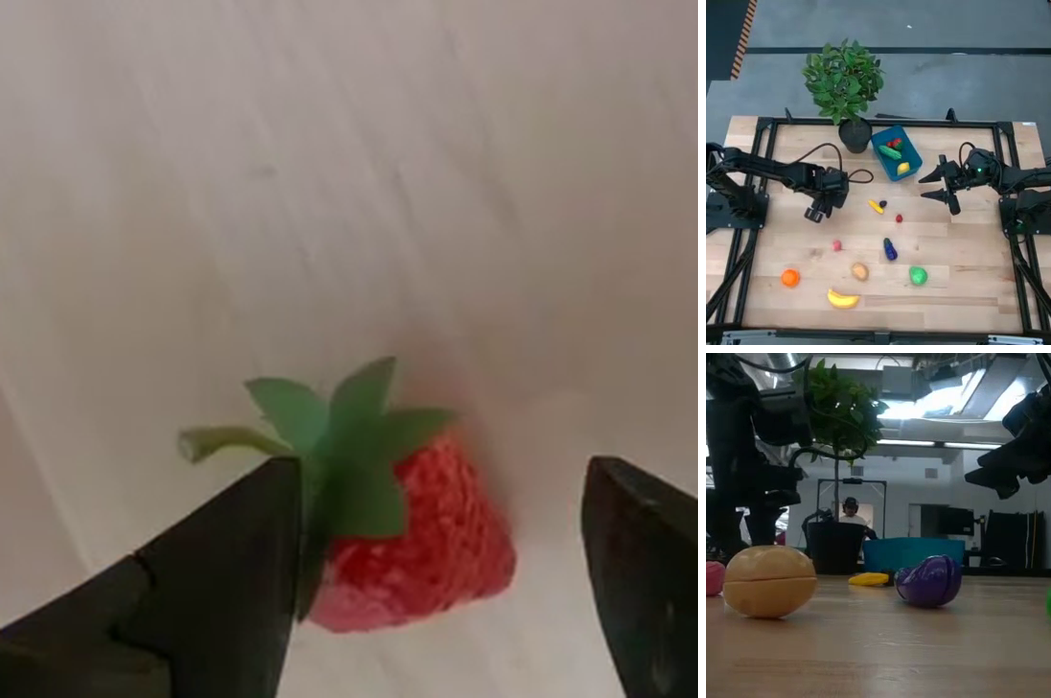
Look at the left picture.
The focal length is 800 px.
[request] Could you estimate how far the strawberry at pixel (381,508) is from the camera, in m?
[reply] 0.119 metres or so.
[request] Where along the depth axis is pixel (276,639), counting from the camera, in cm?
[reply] Close to 8.8 centimetres.
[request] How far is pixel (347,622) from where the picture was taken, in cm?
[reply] Pixel (347,622) sits about 12.3 centimetres away.
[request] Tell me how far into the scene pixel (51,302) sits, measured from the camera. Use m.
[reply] Close to 0.137 metres.
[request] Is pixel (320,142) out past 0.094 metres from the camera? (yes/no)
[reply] yes
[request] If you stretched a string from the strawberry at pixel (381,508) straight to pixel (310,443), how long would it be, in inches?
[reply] I get 0.6 inches.
